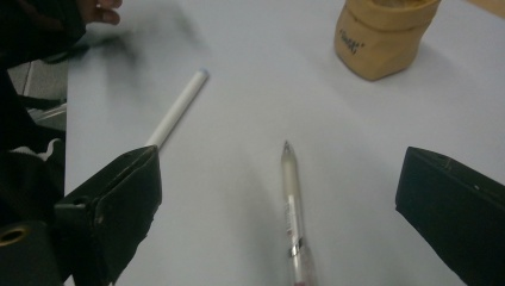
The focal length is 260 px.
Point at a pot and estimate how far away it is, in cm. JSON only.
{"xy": [381, 36], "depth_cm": 22.4}
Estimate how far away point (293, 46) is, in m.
0.313
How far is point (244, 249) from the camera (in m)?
0.187
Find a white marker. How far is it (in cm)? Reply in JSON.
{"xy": [178, 107], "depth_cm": 26.2}
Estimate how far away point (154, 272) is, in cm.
18.6
